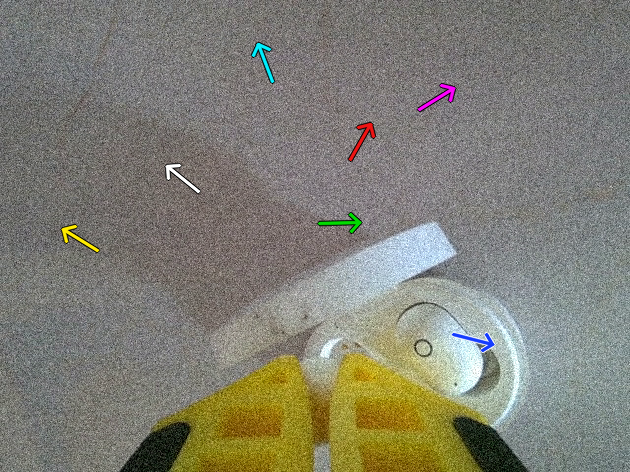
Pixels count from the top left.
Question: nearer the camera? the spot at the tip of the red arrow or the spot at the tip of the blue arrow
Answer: spot at the tip of the blue arrow

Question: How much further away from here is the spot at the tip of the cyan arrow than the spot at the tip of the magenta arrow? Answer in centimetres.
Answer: 3.1

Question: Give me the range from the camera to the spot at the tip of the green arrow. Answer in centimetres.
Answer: 11.9

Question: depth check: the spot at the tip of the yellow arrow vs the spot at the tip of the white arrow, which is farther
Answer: spot at the tip of the yellow arrow

